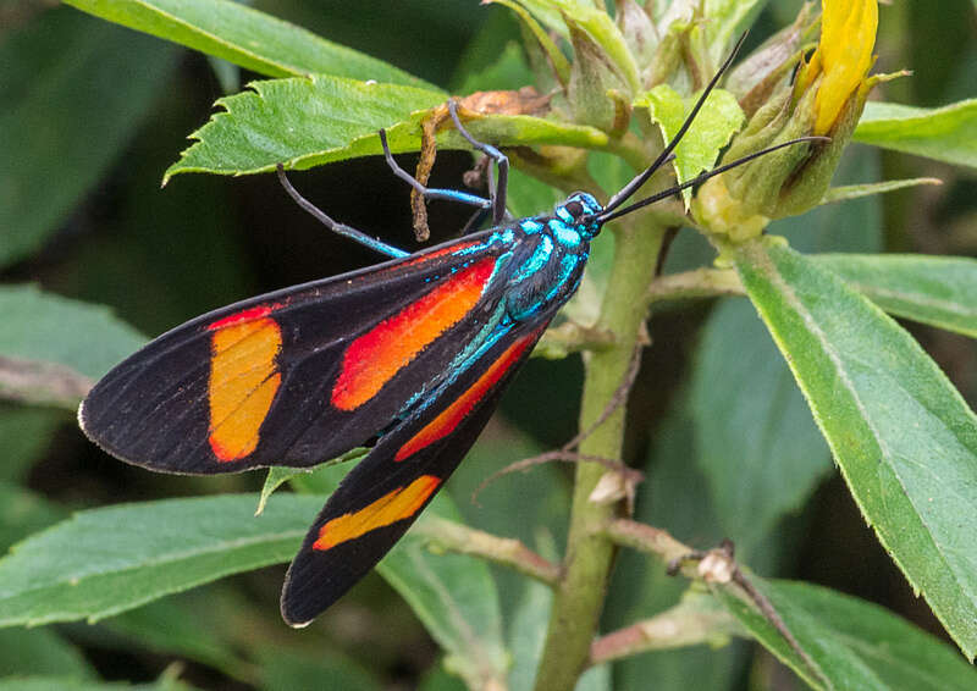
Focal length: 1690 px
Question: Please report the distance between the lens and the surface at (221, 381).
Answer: 88 mm

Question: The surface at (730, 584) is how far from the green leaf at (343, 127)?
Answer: 36 mm

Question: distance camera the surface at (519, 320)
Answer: 93 mm

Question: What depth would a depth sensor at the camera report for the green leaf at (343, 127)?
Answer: 83 mm

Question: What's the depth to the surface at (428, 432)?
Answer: 92 mm

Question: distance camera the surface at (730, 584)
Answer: 99 mm

